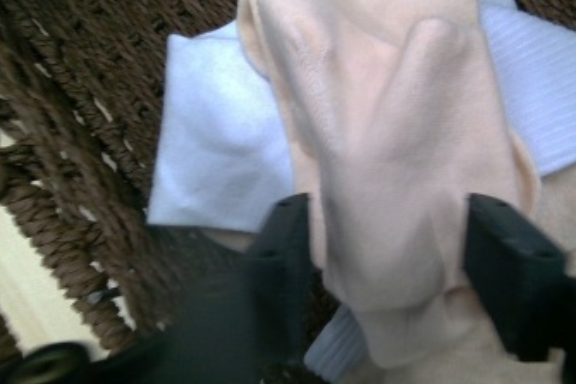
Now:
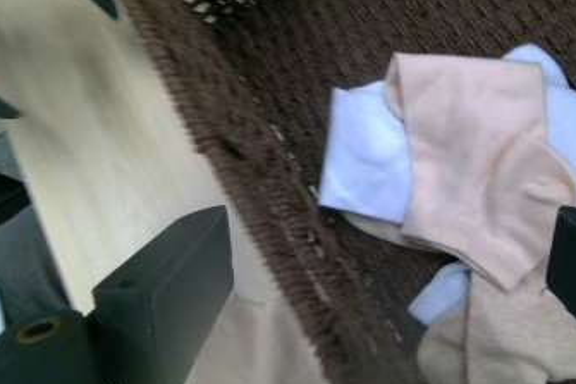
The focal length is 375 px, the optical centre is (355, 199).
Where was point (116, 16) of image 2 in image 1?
out of view
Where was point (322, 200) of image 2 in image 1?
[153, 215]
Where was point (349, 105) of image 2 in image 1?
[191, 60]
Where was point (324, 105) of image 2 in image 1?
[162, 63]
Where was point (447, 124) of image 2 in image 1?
[335, 80]
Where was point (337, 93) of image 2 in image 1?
[174, 43]
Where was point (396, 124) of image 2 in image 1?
[261, 85]
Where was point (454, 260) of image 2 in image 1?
hidden
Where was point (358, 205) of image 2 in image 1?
[214, 217]
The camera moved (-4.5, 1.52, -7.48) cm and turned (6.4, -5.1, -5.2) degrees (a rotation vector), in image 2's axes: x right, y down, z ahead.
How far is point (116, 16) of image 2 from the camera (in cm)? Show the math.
Same point in image 1: out of view, so can't triangulate
Estimated depth ≈ 25.6 cm
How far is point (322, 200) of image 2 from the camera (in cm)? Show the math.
Same point in image 1: (153, 215)
Lens distortion: small
Without the rotation = (153, 215) rotated by (-6.4, 5.1, 5.2) degrees = (190, 239)
Disparity in x = 190 − 322 = -132 px
Pixels from centre = 190 − 355 = -165 px
Depth = (focal length × move right − pixels from centre × move ahead) ÷ disparity = (375 × (-4.5) − (-165) × (-7.48)) ÷ (-132) = (-1687.5 − 1234.2) ÷ (-132) = -2921.7 ÷ (-132) = 22.1 cm
